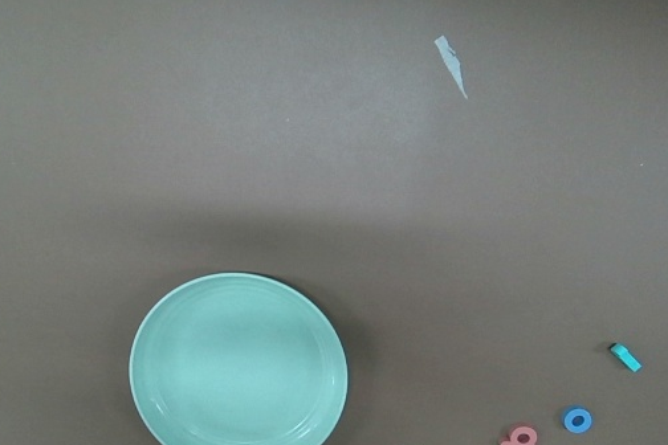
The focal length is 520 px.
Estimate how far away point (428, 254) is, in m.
0.46
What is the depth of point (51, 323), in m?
0.49
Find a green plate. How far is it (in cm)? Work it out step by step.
Pixel: (240, 367)
Endpoints: (130, 374), (346, 374)
Span in the image = 346 − 130 = 216 px
Actual span ≈ 19.6 cm
Distance from the camera = focal length × actual span ÷ span in the image = 520 × 19.6 ÷ 216 = 47.2 cm
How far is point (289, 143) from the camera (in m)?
0.44
